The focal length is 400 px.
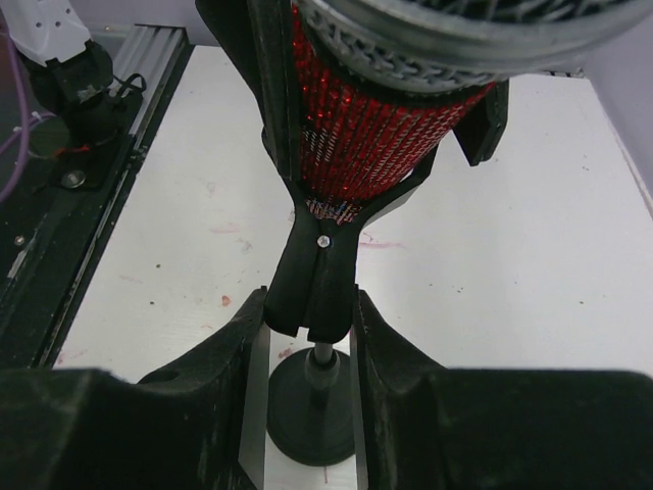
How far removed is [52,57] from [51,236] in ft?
0.666

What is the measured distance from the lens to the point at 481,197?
1.788 ft

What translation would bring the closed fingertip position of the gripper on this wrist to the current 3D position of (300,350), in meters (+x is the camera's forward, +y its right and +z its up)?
(0.272, -0.024, -0.089)

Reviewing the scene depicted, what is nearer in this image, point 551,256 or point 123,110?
point 551,256

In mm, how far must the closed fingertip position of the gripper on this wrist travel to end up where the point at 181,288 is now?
347

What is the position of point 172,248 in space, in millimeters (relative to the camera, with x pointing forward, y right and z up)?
(482, -189, -2)

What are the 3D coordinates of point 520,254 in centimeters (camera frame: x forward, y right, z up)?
(49.8, 23.9, -0.9)

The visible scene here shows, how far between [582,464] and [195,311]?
0.447 metres

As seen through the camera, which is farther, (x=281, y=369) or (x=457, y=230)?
(x=457, y=230)

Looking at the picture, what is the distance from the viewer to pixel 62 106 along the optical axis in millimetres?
486

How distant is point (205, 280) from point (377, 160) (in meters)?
0.403

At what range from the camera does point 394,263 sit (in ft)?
1.588

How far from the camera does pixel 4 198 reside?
50.6 cm

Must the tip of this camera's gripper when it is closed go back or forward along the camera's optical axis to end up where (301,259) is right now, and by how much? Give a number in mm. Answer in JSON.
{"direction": "back", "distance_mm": 19}

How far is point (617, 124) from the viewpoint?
0.639 meters

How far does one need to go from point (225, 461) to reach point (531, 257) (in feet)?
1.665

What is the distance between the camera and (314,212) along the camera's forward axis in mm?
135

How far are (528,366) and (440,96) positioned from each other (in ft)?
1.412

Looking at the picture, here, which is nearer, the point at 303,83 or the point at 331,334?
the point at 303,83

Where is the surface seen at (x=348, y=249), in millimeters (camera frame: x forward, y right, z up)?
(132, 6, -1)

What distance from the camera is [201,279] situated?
46.2 cm

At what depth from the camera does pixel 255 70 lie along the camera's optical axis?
0.347 ft

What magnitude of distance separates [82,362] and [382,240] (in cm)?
35.6

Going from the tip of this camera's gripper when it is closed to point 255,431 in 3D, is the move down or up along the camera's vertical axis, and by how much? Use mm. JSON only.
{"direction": "down", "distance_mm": 22}

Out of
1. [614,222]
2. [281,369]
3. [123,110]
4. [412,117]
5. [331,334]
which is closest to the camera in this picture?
[412,117]

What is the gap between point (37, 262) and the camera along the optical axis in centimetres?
46.3

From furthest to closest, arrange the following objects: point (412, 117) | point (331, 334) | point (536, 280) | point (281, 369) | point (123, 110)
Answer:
1. point (123, 110)
2. point (536, 280)
3. point (281, 369)
4. point (331, 334)
5. point (412, 117)
